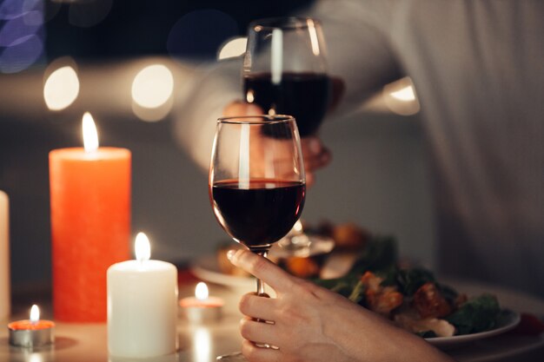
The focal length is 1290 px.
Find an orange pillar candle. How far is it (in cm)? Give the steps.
Location: (88, 224)
Opposite edges: (79, 321), (89, 115)
Size in the image = sqrt((89 - 79)^2 + (321 - 115)^2) = 206 px
Physical size: about 19.3 cm
Depth = focal length * physical size / size in the image = 1290 * 19.3 / 206 = 120.9 cm
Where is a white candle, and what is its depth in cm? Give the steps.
Location: (142, 306)
Opposite edges: (141, 357), (143, 233)
Size in the image = sqrt((143 - 141)^2 + (357 - 233)^2) = 124 px
Physical size: about 10.4 cm
Depth = focal length * physical size / size in the image = 1290 * 10.4 / 124 = 108.2 cm
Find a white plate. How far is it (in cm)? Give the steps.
Location: (480, 335)
Opposite edges: (431, 344), (519, 320)
Size in the image = sqrt((519 - 431)^2 + (344 - 320)^2) = 91 px
Physical size: about 7.7 cm
Depth = focal length * physical size / size in the image = 1290 * 7.7 / 91 = 109.2 cm
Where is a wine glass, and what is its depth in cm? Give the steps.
Location: (257, 181)
Opposite edges: (238, 357), (259, 115)
Size in the image = sqrt((259 - 238)^2 + (357 - 115)^2) = 243 px
Physical size: about 19.7 cm
Depth = focal length * physical size / size in the image = 1290 * 19.7 / 243 = 104.6 cm
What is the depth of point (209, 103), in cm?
154.6
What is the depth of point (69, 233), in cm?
120.0
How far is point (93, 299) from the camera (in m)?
1.203
